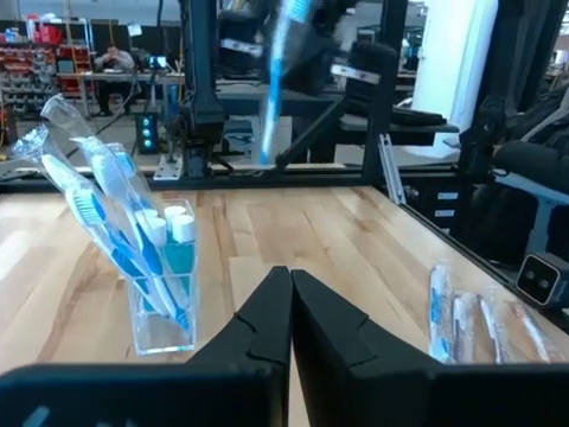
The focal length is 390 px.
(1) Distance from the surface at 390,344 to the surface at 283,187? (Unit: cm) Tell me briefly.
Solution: Somewhere around 69 cm.
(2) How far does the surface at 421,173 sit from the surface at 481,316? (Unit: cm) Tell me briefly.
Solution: It comes to 49 cm.
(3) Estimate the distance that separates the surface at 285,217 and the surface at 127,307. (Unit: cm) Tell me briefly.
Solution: About 30 cm apart.
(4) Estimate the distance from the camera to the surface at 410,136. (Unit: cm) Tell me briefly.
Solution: Looks like 115 cm.
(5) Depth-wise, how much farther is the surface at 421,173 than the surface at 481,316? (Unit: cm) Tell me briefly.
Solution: It's 44 cm deeper.
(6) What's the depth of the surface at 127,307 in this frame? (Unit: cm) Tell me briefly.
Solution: The depth is 38 cm.
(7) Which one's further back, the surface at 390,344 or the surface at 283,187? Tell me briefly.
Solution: The surface at 283,187 is more distant.
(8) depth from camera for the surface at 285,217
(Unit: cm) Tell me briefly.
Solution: 63 cm, roughly.
